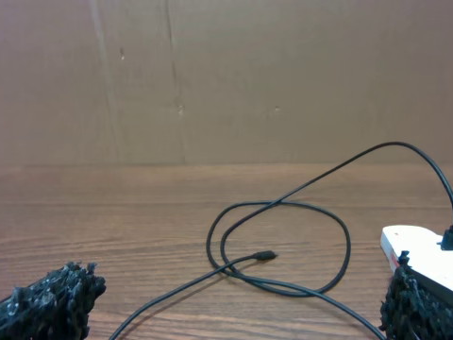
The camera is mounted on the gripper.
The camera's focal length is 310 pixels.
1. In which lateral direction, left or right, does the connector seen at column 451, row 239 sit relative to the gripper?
right
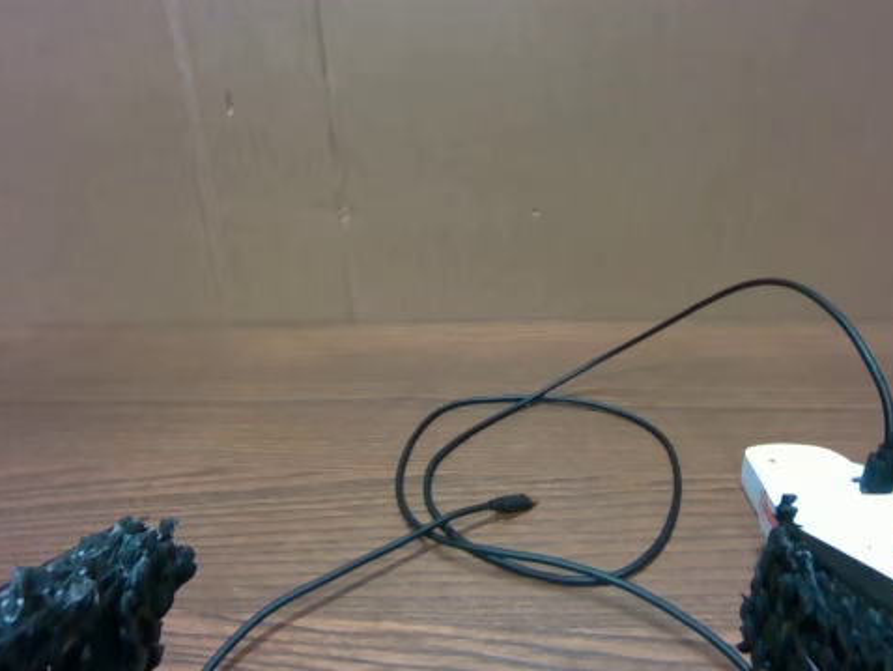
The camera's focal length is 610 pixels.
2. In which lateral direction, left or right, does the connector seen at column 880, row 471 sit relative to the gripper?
right
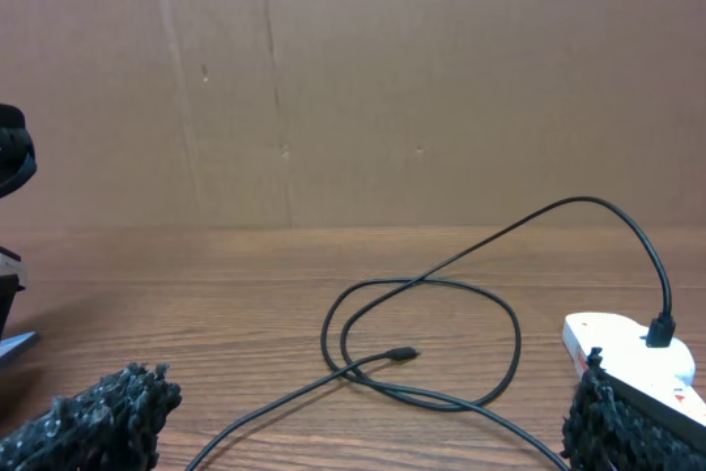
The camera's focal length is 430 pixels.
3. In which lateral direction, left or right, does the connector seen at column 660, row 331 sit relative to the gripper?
right
